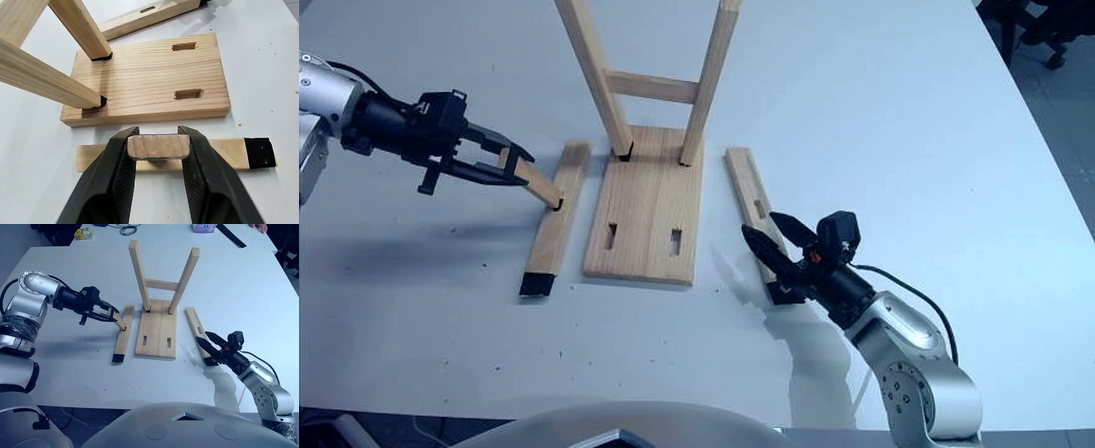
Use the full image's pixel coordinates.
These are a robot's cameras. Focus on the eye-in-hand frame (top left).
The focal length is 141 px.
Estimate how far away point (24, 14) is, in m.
0.116
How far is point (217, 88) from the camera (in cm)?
17.8
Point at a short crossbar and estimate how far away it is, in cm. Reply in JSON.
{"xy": [159, 146], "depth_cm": 7.1}
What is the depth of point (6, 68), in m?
0.099
